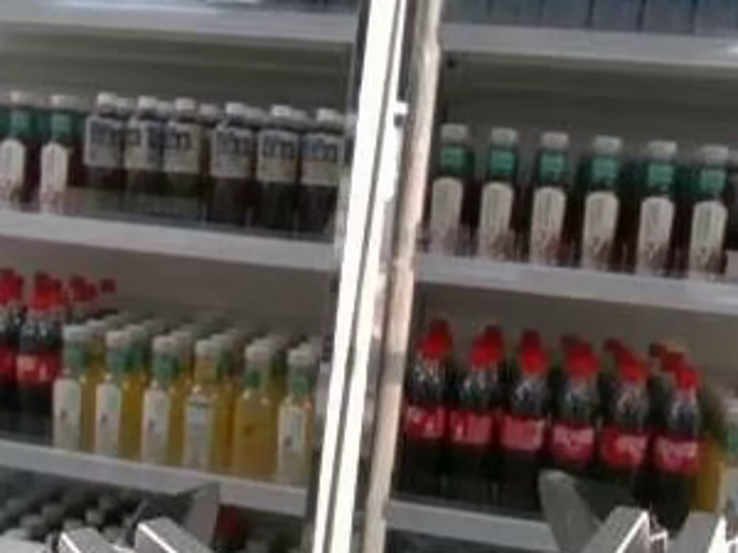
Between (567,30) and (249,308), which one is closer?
(567,30)

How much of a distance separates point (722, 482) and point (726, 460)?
3.1 cm

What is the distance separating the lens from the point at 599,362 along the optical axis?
1.244 metres

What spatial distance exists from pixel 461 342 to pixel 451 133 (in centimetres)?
41.3

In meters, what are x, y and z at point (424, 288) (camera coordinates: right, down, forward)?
(0.101, 0.024, 1.479)

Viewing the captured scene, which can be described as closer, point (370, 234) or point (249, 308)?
point (370, 234)

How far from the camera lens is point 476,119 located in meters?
1.461

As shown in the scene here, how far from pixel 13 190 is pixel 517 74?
830 millimetres

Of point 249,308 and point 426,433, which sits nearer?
point 426,433

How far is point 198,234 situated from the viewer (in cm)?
120.6

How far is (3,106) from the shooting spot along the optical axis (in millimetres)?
1313

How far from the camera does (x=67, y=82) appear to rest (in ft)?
5.289

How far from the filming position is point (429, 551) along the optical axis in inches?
52.26

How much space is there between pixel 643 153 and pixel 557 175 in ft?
0.411

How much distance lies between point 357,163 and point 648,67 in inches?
18.44

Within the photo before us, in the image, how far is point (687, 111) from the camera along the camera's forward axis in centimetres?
141.0

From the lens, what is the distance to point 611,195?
1159 mm

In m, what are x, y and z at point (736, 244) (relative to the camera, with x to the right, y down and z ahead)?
(0.525, -0.045, 1.154)

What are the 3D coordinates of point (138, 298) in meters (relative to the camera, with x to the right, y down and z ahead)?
(-0.448, 0.044, 1.565)

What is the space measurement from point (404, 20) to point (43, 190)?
2.082 ft

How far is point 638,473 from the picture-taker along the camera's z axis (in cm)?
112.9
